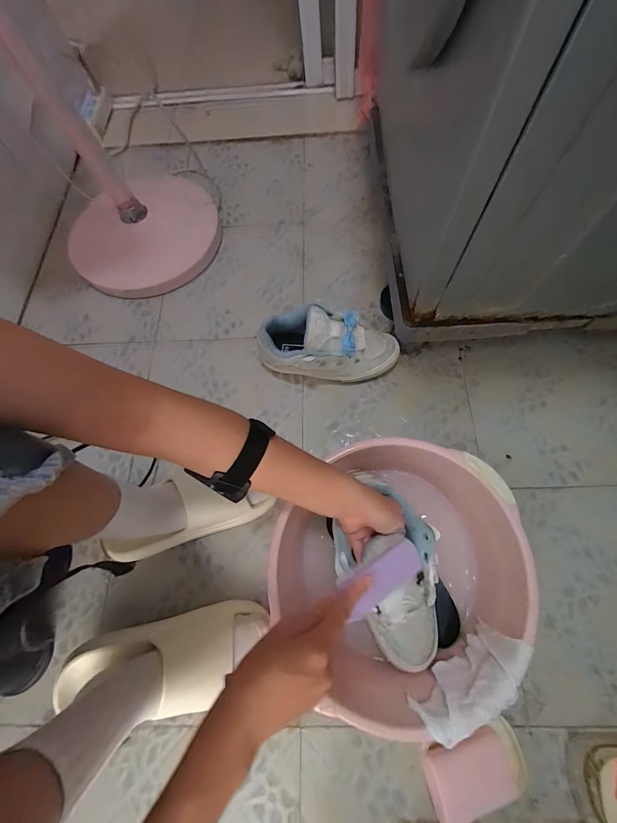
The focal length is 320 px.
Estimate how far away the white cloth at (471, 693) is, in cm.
36.0
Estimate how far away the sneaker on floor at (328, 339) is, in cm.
57.1
